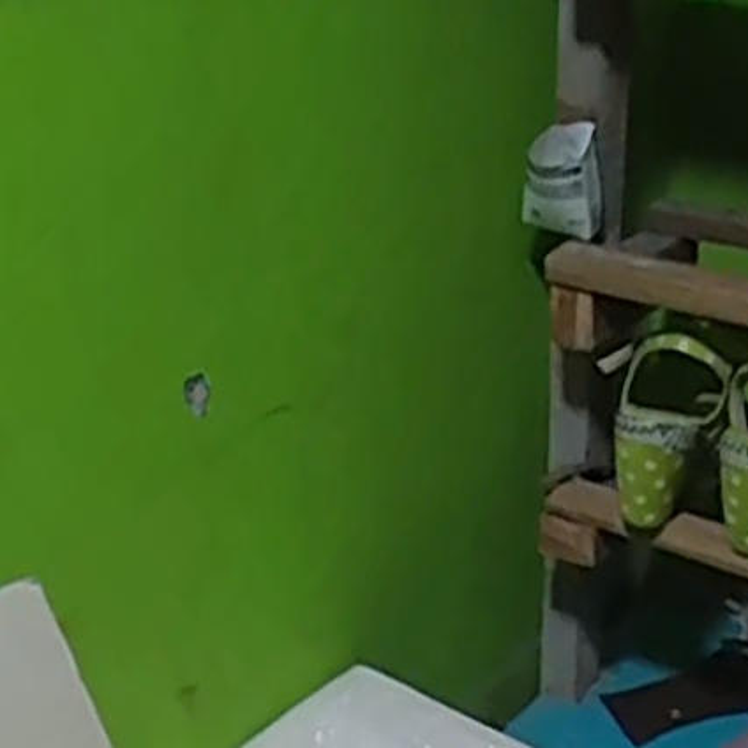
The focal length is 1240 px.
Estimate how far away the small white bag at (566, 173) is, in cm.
90.5
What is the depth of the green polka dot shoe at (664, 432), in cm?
91.2
